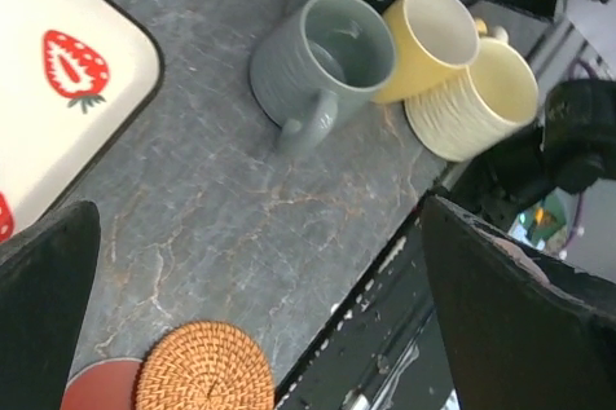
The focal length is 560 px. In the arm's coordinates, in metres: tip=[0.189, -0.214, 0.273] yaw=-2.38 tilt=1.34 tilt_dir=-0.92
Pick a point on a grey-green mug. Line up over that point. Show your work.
Grey-green mug: at (307, 104)
Where the gripper would land: (97, 319)
Offset right in the picture: about 0.136 m
Offset up in the picture: about 0.165 m
Picture right, in the arm's axes = (cos(yaw), sin(yaw)) = (cos(-2.38), sin(-2.38)) = (-0.724, -0.690)
Picture up, in the arm's axes = (-sin(yaw), cos(yaw)) = (0.690, -0.724)
Move = offset right * picture right + offset up * picture up = 0.136 * (-0.724, -0.690) + 0.165 * (0.690, -0.724) = (0.015, -0.213) m
New position = tip + move = (0.189, -0.214) + (0.015, -0.213) = (0.204, -0.427) m
Length of the move = sqrt(0.015^2 + (-0.213)^2) = 0.214 m
Lined up before the move (within 0.02 m)? 0.214 >= 0.02, so no
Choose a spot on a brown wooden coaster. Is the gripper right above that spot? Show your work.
Brown wooden coaster: at (205, 401)
Where the gripper would land: (97, 319)
Offset right in the picture: about 0.076 m
Offset up in the picture: about -0.049 m
Picture right, in the arm's axes = (cos(yaw), sin(yaw)) = (cos(-2.38), sin(-2.38)) = (-0.724, -0.690)
Picture up, in the arm's axes = (-sin(yaw), cos(yaw)) = (0.690, -0.724)
Move = offset right * picture right + offset up * picture up = 0.076 * (-0.724, -0.690) + (-0.049) * (0.690, -0.724) = (-0.089, -0.017) m
New position = tip + move = (0.189, -0.214) + (-0.089, -0.017) = (0.100, -0.231) m
Length of the move = sqrt((-0.089)^2 + (-0.017)^2) = 0.091 m
Lined up (within 0.02 m)? 0.091 >= 0.02, so no
